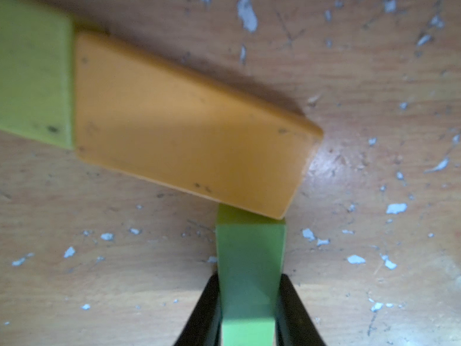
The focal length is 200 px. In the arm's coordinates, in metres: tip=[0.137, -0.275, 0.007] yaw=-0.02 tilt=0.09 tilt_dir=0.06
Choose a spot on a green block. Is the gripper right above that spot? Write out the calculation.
Green block: at (251, 241)
Where the gripper would land: (245, 284)
Offset right in the image ~ 0.001 m
Offset up in the image ~ 0.036 m
Image right, in the arm's axes = (cos(yaw), sin(yaw)) = (cos(-0.02), sin(-0.02)) = (1.000, -0.020)
Image up, in the arm's axes = (-sin(yaw), cos(yaw)) = (0.020, 1.000)
Move = offset right * image right + offset up * image up = 0.001 * (1.000, -0.020) + 0.036 * (0.020, 1.000) = (0.002, 0.036) m
Goal = tip + move = (0.137, -0.275) + (0.002, 0.036) = (0.139, -0.239) m
Distance to move = sqrt(0.002**2 + 0.036**2) = 0.036 m
Lined up (within 0.02 m)? 0.036 >= 0.02, so no
